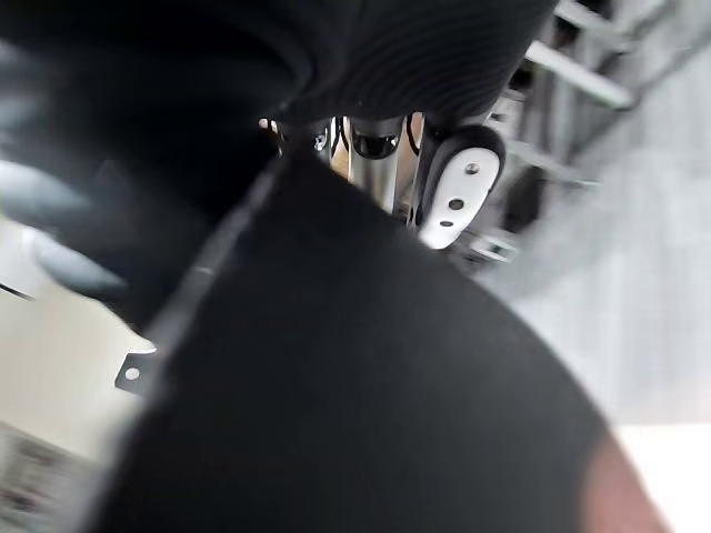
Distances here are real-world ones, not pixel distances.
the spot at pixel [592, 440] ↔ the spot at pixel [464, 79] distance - 70 mm
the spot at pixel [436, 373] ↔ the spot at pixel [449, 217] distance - 64 mm
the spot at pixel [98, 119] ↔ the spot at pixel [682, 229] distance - 1180 mm
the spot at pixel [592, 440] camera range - 61 mm
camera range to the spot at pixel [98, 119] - 42 mm
